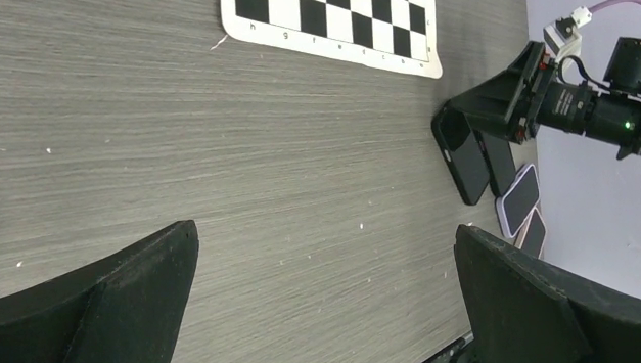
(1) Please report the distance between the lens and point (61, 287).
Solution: about 9.1 cm
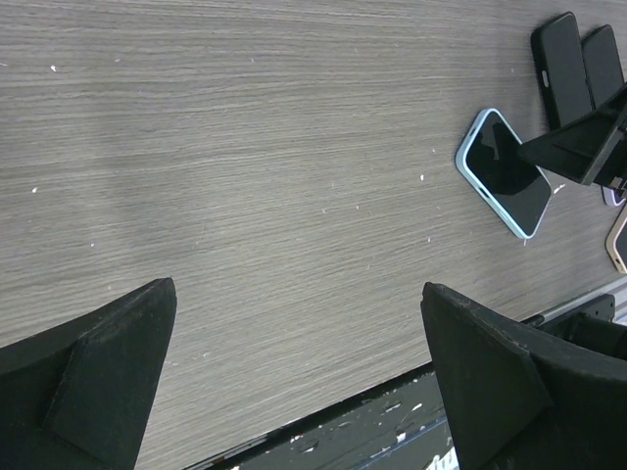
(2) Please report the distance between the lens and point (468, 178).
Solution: about 43.3 cm
